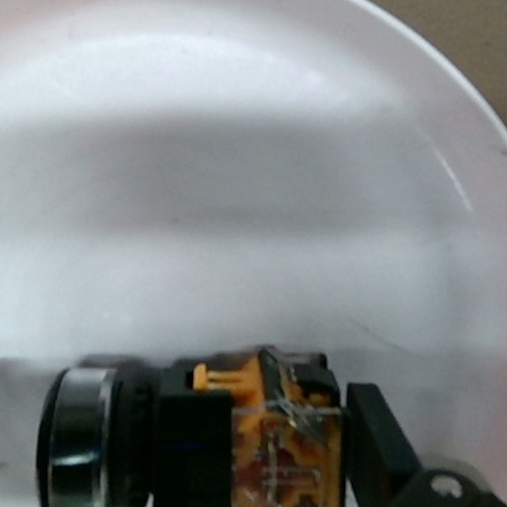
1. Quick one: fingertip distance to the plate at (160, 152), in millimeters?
Something like 67 mm.
